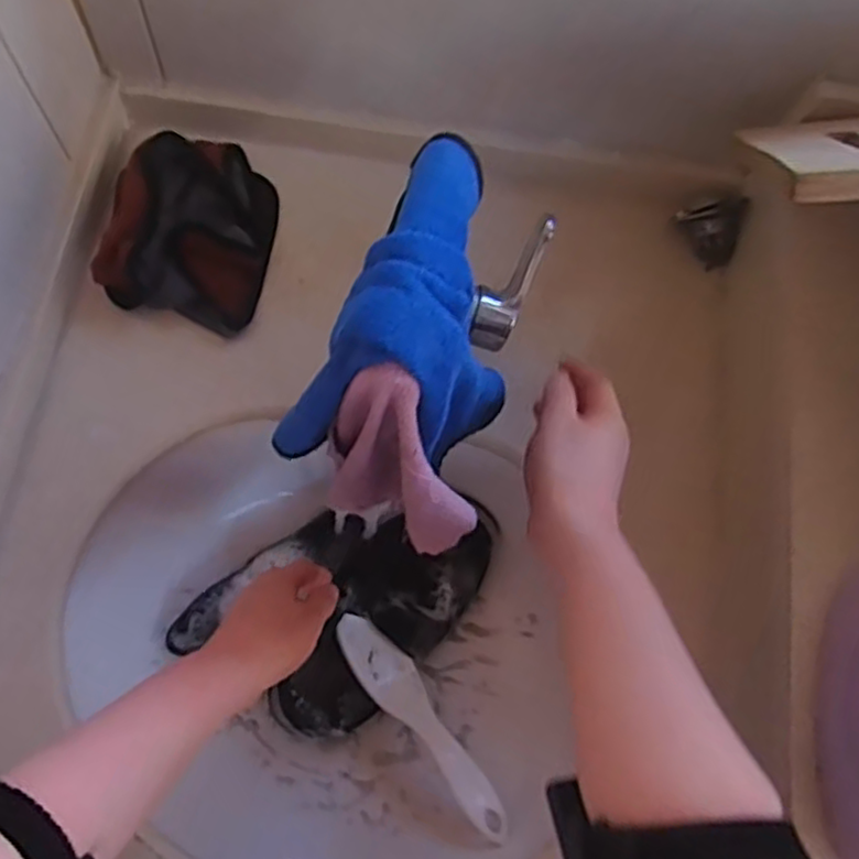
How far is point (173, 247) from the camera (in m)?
0.606
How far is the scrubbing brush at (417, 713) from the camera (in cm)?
61.6
